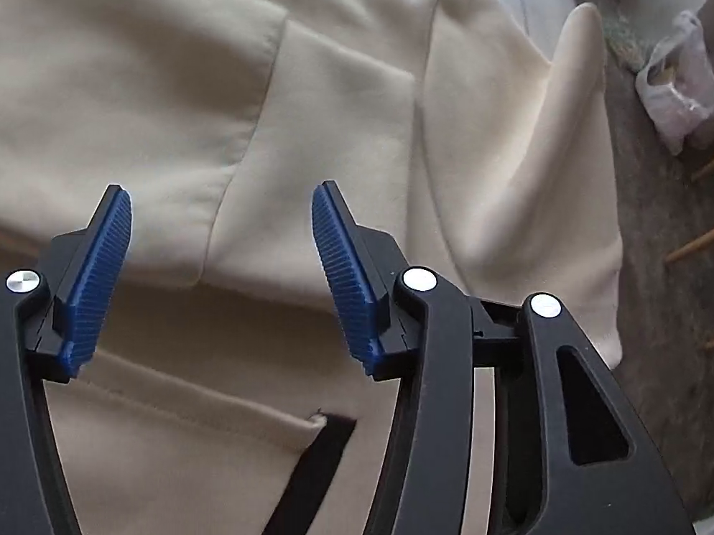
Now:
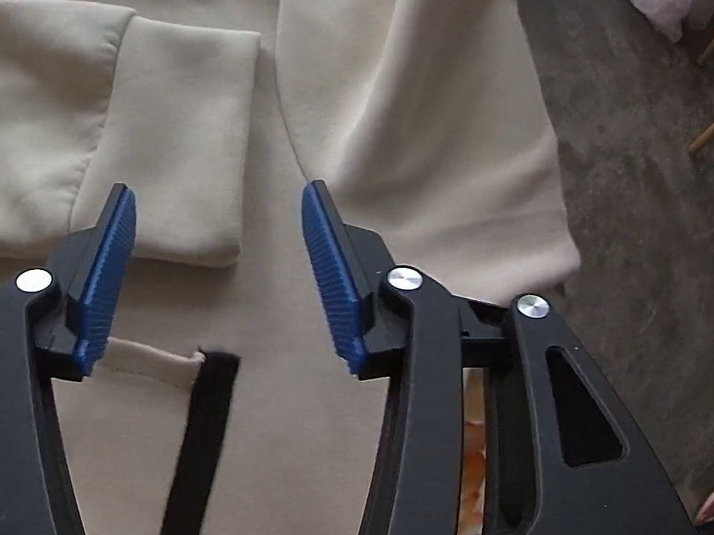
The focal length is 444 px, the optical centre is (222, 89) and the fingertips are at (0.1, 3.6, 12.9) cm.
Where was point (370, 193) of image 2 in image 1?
[502, 270]
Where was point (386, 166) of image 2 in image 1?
[519, 247]
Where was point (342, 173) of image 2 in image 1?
[483, 248]
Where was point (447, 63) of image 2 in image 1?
[566, 154]
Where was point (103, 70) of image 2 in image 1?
[259, 72]
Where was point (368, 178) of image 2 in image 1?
[505, 256]
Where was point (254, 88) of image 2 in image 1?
[412, 135]
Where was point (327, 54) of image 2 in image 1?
[469, 117]
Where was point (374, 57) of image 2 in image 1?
[506, 132]
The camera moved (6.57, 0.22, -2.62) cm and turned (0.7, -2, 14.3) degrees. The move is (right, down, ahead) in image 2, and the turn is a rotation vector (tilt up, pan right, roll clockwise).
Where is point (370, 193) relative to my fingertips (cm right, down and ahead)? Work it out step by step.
Match in image 1: (502, 270)
Lens distortion: too large to triangulate
Depth ≈ 15.0 cm
Right of the camera ≈ 5.3 cm
Down from the camera ≈ 3.7 cm
From the fingertips = (right, down, depth) − fingertips = (5.3, 3.7, 15.0) − (0.1, 3.6, 12.9) = (5.2, 0.1, 2.1) cm
Between the fingers? no
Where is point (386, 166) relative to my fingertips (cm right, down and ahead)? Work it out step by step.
Match in image 1: (519, 247)
Lens distortion: too large to triangulate
Depth ≈ 15.4 cm
Right of the camera ≈ 6.0 cm
Down from the camera ≈ 2.8 cm
From the fingertips = (right, down, depth) − fingertips = (6.0, 2.8, 15.4) − (0.1, 3.6, 12.9) = (5.9, -0.8, 2.5) cm
Between the fingers? no
